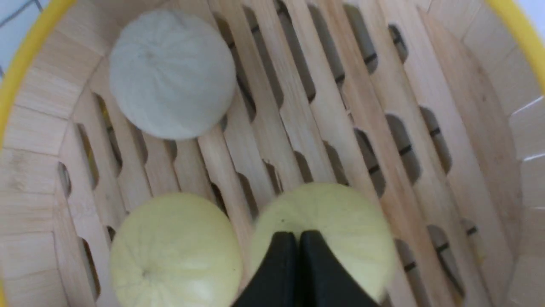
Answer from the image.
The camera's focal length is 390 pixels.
direct distance the spot at (240, 249)–the spot at (187, 286) (inches) ... 1.2
sensor-to-spot at (187, 286) distance (inches) ... 5.7
range to the spot at (299, 68) (inches) ... 7.0
viewer distance to the spot at (185, 115) (inches) ... 6.1
Distance (the spot at (368, 226), the spot at (299, 68)) (inches) ... 3.2
the spot at (185, 115) to the spot at (111, 66) straight line (inches) ... 1.4
depth of the spot at (111, 66) (inches) ... 6.1
the spot at (368, 226) depth (from camera) (inches) ... 5.4
